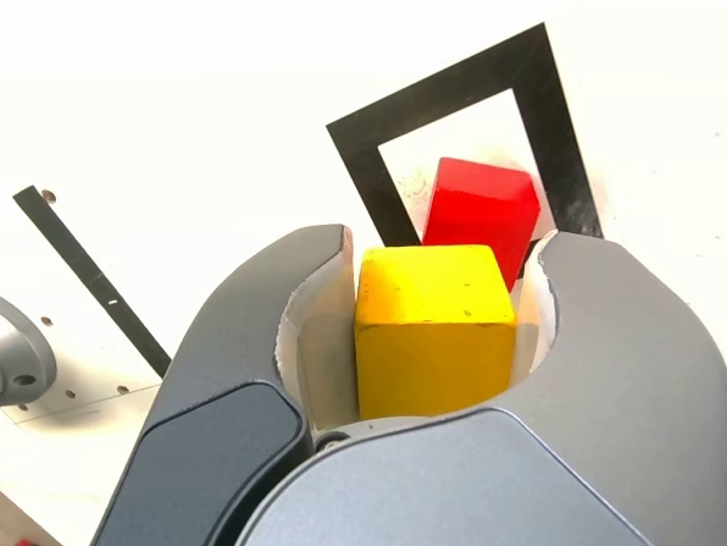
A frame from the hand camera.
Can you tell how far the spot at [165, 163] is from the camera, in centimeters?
Estimated at 24.1 centimeters.
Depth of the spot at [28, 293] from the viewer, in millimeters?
About 308 millimeters.
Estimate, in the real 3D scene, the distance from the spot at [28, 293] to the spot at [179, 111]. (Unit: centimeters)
18.2 centimeters or so.
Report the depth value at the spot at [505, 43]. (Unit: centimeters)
The depth is 18.9 centimeters.
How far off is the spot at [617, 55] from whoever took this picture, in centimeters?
18.4 centimeters from the camera.
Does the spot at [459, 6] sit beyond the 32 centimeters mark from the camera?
nope
